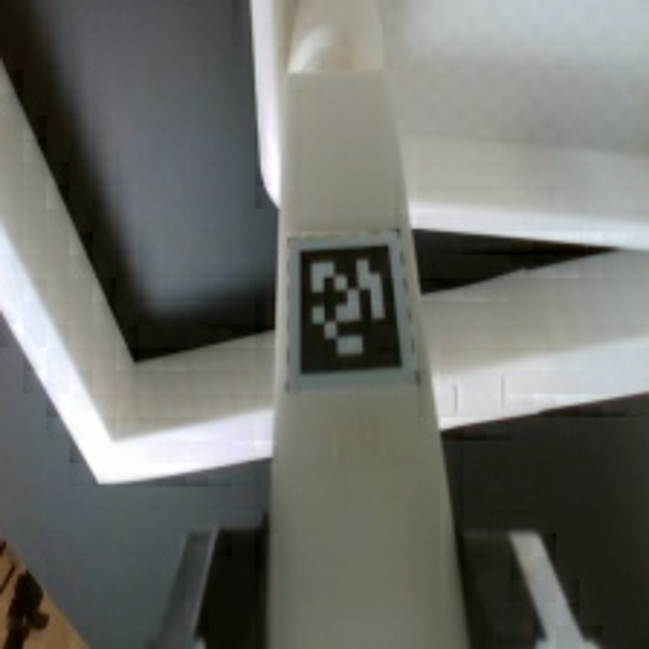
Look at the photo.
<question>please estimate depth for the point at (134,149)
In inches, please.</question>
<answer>7.8</answer>
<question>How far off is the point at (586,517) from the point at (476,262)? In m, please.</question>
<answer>0.148</answer>
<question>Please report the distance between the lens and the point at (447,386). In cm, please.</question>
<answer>20.3</answer>
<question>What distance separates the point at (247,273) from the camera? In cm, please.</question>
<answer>22.5</answer>
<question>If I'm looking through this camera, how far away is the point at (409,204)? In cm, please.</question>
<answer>16.1</answer>
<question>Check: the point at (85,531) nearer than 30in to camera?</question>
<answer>Yes</answer>
